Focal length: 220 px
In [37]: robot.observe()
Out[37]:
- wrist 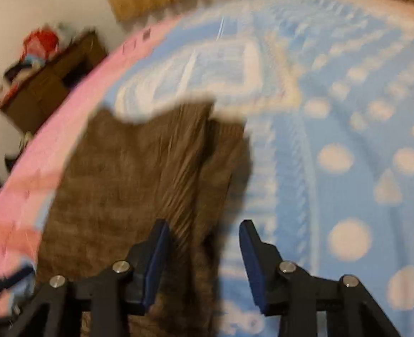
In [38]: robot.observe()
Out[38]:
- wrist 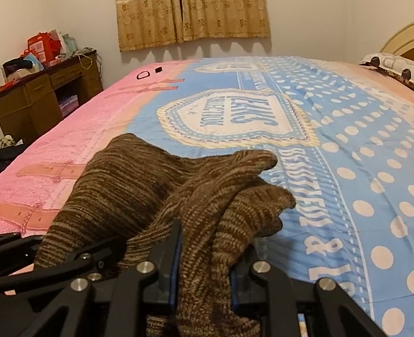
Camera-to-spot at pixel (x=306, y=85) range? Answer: Roughly 61.4cm.
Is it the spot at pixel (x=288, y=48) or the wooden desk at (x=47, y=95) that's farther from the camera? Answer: The spot at pixel (x=288, y=48) is the farther one.
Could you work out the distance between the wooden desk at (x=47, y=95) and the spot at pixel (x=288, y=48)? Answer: Somewhere around 222.9cm.
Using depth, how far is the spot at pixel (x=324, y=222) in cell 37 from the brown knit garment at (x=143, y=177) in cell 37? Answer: It's about 14.9cm.
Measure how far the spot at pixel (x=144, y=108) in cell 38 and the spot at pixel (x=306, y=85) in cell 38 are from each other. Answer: Straight line: 49.7cm.
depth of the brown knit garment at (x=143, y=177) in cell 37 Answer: 18.2cm, roughly.
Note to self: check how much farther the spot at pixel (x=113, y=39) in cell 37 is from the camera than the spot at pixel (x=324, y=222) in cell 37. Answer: By about 177.1cm.
